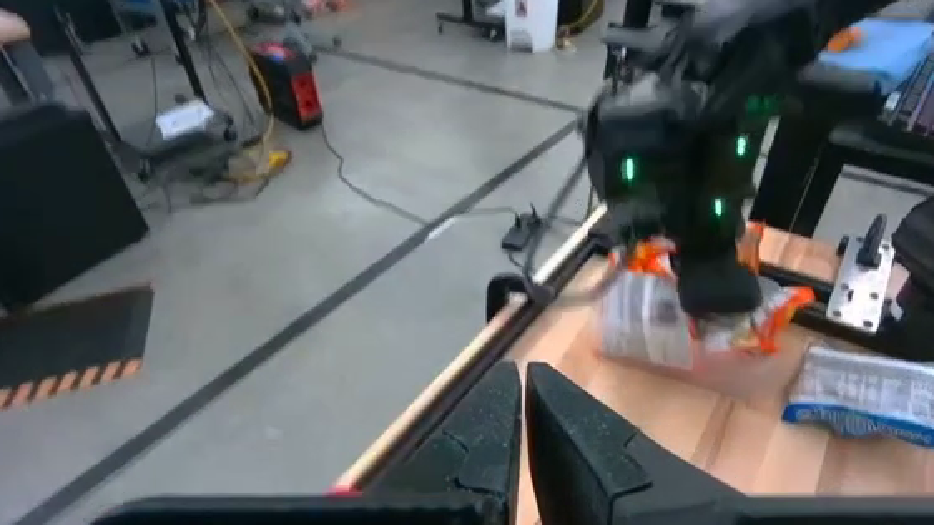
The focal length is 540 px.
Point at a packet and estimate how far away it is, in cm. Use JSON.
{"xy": [865, 394], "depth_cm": 48.7}
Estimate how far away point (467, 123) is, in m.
3.217
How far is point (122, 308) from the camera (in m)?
2.080
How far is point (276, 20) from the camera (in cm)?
456.0
